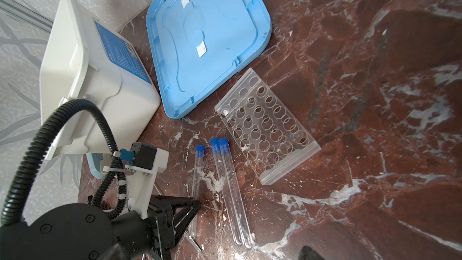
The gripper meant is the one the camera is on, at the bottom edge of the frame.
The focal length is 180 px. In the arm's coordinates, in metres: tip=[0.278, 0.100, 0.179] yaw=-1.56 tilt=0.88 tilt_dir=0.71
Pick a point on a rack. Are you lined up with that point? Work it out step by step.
Rack: pixel (267, 131)
Going straight down, the gripper lands at: (288, 212)
Error right in the image ≈ -0.019 m
Error up in the image ≈ 0.104 m
Image right, in the arm's axes = (cos(yaw), sin(yaw)) = (cos(-1.56), sin(-1.56)) = (0.011, -1.000)
Image up, in the arm's axes = (-sin(yaw), cos(yaw)) = (1.000, 0.011)
Move = error right × image right + error up × image up = -0.019 × (0.011, -1.000) + 0.104 × (1.000, 0.011) = (0.104, 0.020) m
Target = tip + move = (0.278, 0.100) + (0.104, 0.020) = (0.382, 0.120) m
Length of the move = √(0.104² + 0.020²) = 0.106 m
Lined up (within 0.02 m)? 0.106 ≥ 0.02, so no
